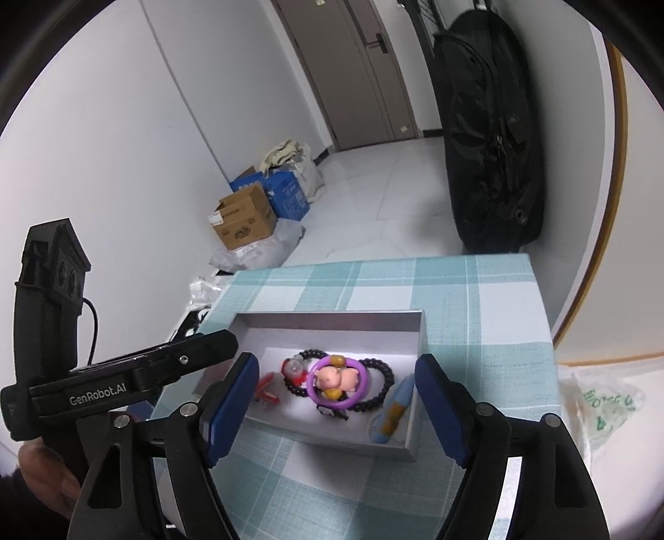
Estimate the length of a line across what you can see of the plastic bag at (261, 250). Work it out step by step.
Physical size ≈ 44.7 cm
Opposite edges: (221, 269), (303, 231)
Size in the image = sqrt((303 - 221)^2 + (269 - 231)^2) = 90 px
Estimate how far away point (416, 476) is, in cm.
14.1
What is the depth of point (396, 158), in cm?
175.0
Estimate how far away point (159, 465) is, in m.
0.192
